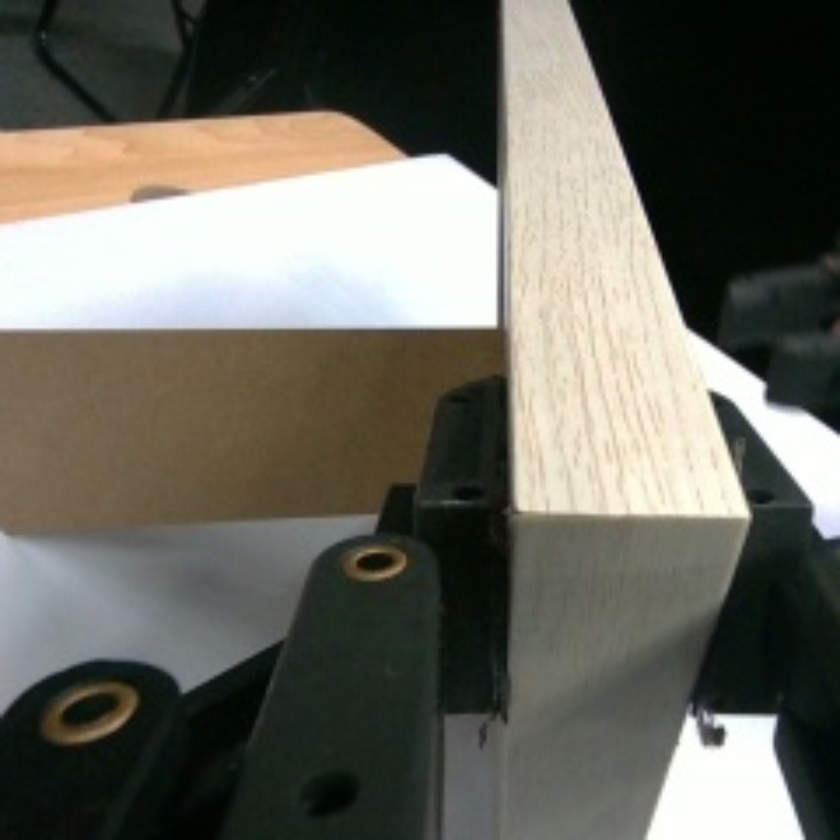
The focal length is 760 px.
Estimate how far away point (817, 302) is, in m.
0.260
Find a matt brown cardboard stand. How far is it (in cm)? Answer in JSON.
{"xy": [222, 428], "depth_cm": 24.2}
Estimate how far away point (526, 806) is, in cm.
9.4
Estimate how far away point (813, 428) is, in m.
0.554
